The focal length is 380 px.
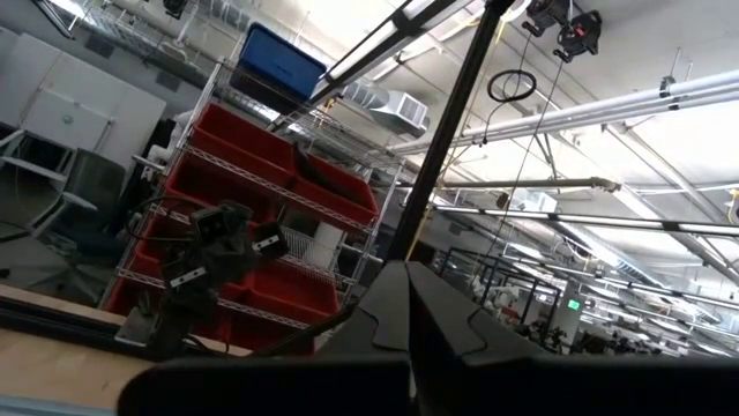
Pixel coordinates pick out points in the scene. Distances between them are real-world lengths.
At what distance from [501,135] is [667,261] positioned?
3.004 metres

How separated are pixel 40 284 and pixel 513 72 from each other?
357.3cm

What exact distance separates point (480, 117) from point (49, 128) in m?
4.248

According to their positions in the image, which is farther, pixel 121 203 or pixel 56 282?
pixel 121 203

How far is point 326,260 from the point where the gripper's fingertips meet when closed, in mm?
2434

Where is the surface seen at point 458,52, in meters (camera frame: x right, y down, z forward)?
(0.690, -1.261, 2.957)

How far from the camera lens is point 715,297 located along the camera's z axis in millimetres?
4698

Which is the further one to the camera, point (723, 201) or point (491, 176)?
point (491, 176)

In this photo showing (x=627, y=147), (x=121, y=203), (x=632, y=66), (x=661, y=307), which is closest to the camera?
(x=632, y=66)

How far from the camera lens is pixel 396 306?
7.6cm

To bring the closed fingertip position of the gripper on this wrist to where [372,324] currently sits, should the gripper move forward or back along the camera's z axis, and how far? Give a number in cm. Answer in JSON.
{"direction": "back", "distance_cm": 4.1}

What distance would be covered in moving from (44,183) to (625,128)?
5417 millimetres

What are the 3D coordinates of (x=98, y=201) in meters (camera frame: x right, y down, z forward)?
(-2.121, -0.076, 2.872)

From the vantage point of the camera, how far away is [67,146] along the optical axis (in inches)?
135.41

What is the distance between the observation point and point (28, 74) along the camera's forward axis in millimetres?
3344

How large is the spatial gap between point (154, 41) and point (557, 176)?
4.628 meters

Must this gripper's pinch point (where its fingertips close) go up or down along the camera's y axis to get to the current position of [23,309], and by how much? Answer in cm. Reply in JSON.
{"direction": "down", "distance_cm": 13.9}

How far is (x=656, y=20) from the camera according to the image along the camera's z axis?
228.9 cm

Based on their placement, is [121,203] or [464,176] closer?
[121,203]

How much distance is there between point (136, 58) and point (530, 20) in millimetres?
3711

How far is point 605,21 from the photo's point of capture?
7.962 feet

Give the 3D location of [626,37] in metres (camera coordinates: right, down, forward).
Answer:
(1.717, -1.173, 2.495)

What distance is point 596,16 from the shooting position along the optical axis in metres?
2.346

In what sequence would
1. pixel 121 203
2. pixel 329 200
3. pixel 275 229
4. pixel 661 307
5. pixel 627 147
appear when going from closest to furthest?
pixel 275 229 < pixel 329 200 < pixel 121 203 < pixel 627 147 < pixel 661 307

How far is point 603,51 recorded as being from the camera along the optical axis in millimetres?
2688

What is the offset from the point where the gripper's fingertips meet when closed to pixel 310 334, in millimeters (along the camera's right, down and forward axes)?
(-137, 232, 653)

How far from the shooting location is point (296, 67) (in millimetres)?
2359
